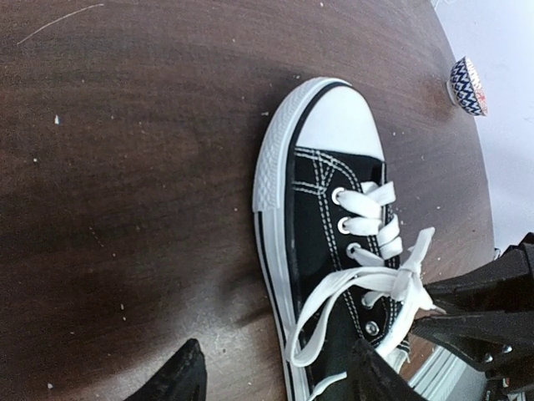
Teleop check — nudging the hand 30 millimetres forward, would it still be short of the sneaker at column 340, row 287? Yes or no?
=> Yes
How far should the hand move laterally to line up with the sneaker at column 340, row 287?
=> Maybe 32 millimetres right.
